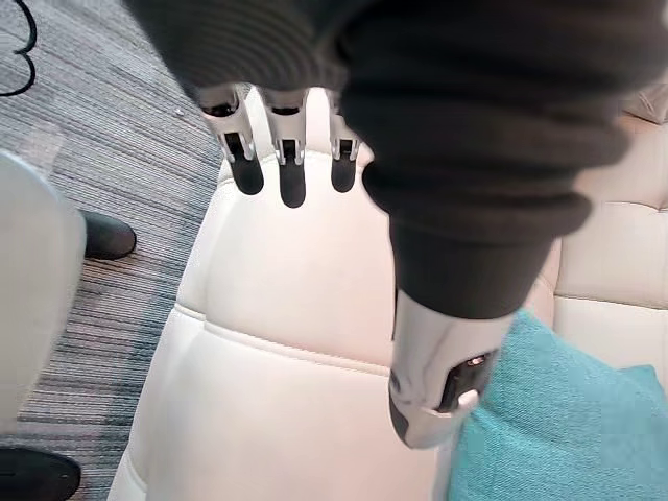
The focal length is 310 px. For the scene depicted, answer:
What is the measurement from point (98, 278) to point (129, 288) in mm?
45

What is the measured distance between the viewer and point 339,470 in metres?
0.259

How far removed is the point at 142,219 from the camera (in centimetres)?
54.2

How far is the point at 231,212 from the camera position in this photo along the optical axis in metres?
0.347

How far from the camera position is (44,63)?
483 millimetres

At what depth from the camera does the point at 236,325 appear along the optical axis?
0.277 meters

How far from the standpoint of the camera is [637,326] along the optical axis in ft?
1.783

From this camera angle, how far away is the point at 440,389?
0.244 feet

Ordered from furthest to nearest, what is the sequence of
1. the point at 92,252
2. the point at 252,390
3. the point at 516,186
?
the point at 92,252, the point at 252,390, the point at 516,186

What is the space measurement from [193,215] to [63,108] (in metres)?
0.242

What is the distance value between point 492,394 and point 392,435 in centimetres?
11.1

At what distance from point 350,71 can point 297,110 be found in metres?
0.088

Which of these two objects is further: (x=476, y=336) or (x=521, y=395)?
(x=521, y=395)

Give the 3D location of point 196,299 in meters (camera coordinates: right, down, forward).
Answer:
(-0.149, 0.041, 0.325)

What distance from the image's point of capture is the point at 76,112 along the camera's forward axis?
50.1 centimetres

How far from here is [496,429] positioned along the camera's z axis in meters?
0.305

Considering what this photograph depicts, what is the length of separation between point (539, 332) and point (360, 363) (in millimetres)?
177

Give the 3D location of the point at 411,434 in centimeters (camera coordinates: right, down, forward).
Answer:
(2.0, 5.0, 9.0)

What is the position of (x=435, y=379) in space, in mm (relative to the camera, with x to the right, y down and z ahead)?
(22, 28, 73)

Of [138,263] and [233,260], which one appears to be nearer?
[233,260]

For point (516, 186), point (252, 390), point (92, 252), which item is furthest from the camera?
point (92, 252)

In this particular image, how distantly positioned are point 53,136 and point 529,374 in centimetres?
71.2
